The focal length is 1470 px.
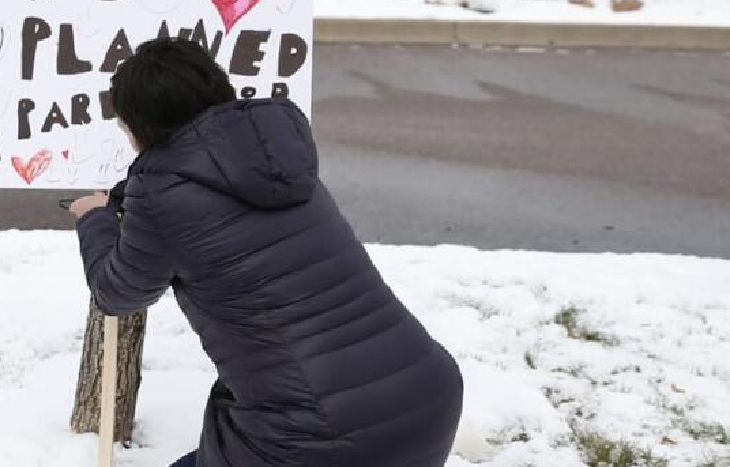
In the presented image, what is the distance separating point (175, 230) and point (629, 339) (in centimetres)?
265

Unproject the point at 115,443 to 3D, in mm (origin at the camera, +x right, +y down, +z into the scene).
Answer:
(-736, 617, 4316)

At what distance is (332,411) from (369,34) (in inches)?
454

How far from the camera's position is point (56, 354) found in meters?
4.97

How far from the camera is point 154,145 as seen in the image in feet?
10.9

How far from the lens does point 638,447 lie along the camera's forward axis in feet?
14.8

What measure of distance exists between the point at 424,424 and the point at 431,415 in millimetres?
26

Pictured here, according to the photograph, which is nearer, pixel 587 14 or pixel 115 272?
pixel 115 272

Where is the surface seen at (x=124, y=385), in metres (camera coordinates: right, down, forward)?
(-0.70, 0.45, 4.28)

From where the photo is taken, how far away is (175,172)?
322 centimetres

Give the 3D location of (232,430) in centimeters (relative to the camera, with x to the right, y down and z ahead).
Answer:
(-31, 46, 341)

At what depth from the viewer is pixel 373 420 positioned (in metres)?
3.23

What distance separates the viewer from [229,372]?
3.35 metres

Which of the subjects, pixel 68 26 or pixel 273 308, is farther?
pixel 68 26

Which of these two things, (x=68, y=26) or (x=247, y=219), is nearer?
(x=247, y=219)

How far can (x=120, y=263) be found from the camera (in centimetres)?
341

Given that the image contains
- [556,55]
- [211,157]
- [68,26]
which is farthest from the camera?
[556,55]

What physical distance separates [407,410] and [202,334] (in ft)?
1.72

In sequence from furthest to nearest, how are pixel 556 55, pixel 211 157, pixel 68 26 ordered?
pixel 556 55 > pixel 68 26 > pixel 211 157

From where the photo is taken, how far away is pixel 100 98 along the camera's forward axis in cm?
414

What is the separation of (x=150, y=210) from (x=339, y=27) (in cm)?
1133

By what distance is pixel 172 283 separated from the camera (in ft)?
11.3

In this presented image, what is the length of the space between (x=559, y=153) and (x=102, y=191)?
18.3ft
